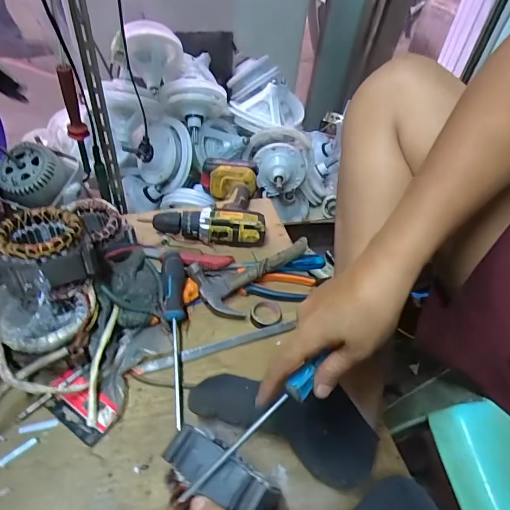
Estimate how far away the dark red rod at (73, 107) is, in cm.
53.4
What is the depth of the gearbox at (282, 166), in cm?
86.1
